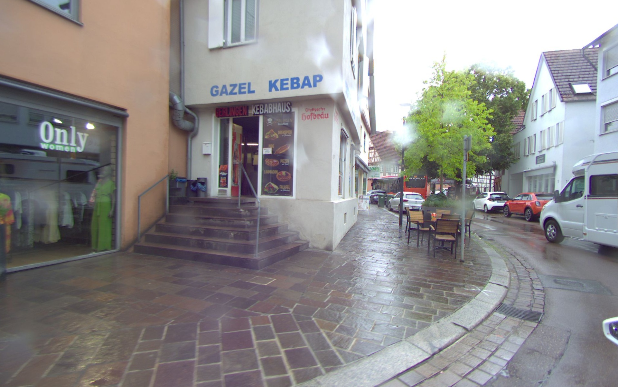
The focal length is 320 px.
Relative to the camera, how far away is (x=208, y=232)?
21.1 feet

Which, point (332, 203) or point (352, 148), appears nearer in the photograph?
point (332, 203)

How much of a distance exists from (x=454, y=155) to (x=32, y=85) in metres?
11.5

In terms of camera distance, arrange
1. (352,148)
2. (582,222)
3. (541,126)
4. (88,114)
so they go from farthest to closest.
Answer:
1. (541,126)
2. (352,148)
3. (582,222)
4. (88,114)

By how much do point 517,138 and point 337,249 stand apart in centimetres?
2861

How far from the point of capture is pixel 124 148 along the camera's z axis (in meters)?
6.58

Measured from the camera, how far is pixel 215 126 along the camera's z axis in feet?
28.4

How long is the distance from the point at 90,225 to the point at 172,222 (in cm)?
154

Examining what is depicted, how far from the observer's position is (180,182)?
331 inches

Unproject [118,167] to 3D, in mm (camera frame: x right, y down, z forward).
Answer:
(-3998, -559, 6576)

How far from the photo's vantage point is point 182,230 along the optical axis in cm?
673

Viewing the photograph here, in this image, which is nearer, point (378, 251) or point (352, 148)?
point (378, 251)

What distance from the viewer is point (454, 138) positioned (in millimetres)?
11262

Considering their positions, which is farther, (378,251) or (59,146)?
(378,251)

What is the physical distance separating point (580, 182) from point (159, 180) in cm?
1138

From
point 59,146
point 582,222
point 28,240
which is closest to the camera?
point 59,146

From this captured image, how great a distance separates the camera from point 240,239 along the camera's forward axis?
6.13 metres

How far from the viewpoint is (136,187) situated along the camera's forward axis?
688 centimetres

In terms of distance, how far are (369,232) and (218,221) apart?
535 cm

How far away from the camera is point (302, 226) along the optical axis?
7.57 metres

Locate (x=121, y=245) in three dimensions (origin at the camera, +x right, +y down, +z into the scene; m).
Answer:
(-3.96, 1.00, 6.60)

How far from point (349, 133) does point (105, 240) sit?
27.1 ft

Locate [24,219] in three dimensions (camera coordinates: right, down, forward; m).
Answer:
(-5.83, 0.47, 6.45)
